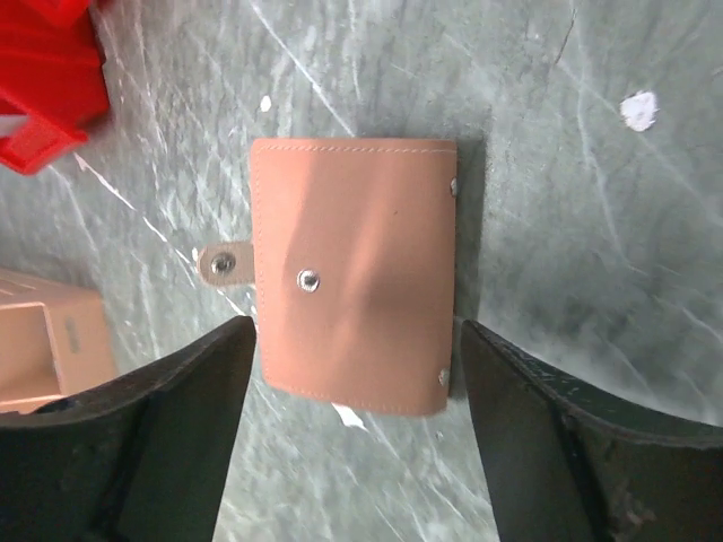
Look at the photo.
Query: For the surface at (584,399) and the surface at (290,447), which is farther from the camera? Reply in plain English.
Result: That's the surface at (290,447).
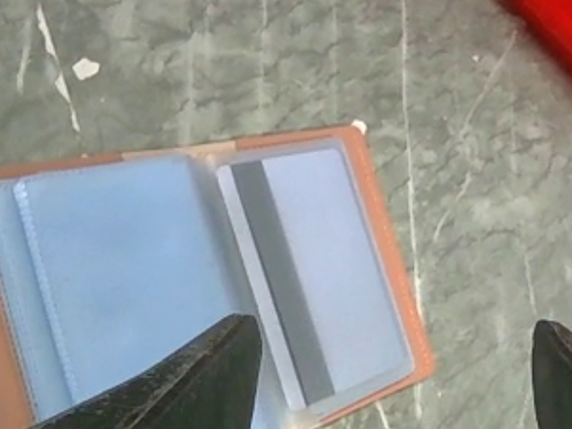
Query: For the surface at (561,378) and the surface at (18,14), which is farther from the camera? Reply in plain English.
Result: That's the surface at (18,14).
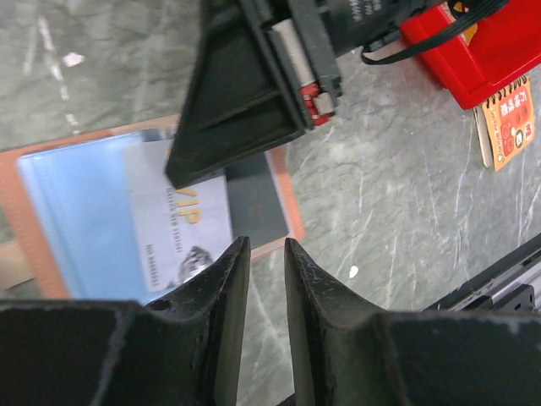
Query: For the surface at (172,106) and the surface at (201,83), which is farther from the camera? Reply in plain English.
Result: That's the surface at (172,106).
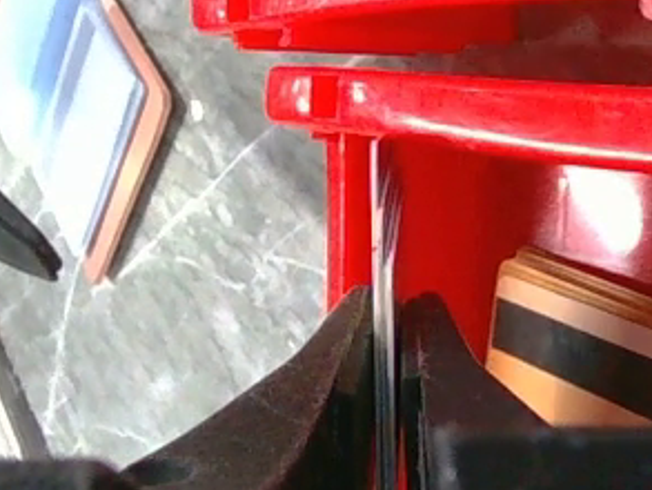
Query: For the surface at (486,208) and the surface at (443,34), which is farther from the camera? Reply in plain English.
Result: That's the surface at (486,208).
